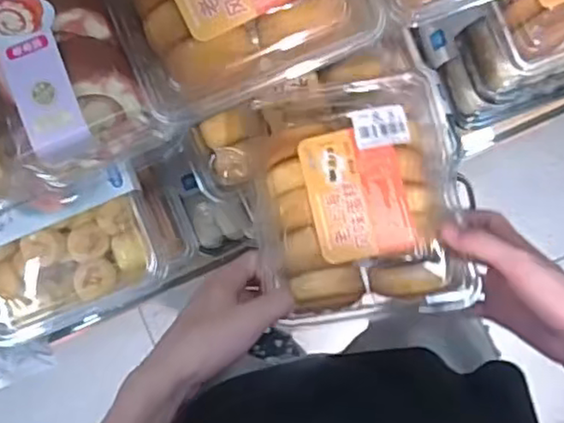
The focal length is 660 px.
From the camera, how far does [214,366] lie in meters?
0.420

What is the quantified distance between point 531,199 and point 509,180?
60 mm

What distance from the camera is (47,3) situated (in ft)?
1.277

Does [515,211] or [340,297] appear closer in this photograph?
[340,297]

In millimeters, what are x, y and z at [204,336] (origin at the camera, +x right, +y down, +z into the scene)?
(-49, 80, 421)

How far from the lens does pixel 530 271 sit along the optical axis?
17.80 inches

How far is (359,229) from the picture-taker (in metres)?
0.481

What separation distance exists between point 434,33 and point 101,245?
1.381 feet

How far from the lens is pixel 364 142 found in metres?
0.499

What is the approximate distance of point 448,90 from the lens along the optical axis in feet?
2.391

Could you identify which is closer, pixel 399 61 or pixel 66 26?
pixel 66 26

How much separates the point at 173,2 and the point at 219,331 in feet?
0.680

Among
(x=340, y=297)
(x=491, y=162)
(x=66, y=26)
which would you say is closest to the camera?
(x=66, y=26)

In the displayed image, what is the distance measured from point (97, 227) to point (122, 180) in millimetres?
45

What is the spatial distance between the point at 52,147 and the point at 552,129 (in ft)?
3.791

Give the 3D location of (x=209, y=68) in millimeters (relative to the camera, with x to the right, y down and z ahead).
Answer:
(-45, -87, 401)

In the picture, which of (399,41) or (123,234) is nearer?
(123,234)

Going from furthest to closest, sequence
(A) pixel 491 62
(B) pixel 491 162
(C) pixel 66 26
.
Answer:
1. (B) pixel 491 162
2. (A) pixel 491 62
3. (C) pixel 66 26

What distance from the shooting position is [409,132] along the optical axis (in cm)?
50.5

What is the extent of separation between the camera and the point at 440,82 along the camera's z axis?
28.52 inches

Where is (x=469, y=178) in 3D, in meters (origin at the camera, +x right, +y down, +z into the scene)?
(0.370, -0.065, 1.311)

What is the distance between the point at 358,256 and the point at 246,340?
0.106 metres

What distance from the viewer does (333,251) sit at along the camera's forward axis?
18.86 inches
